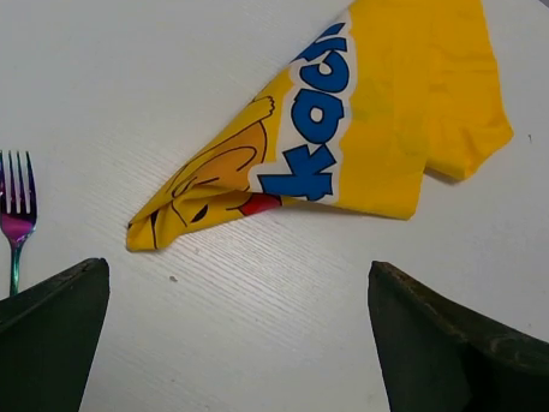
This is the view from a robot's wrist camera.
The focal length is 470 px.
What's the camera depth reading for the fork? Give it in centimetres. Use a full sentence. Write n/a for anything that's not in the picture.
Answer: From the lens, the fork is about 35.1 centimetres away.
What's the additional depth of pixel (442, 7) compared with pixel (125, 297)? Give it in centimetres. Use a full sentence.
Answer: Along the optical axis, pixel (442, 7) is offset behind pixel (125, 297) by 15.1 centimetres.
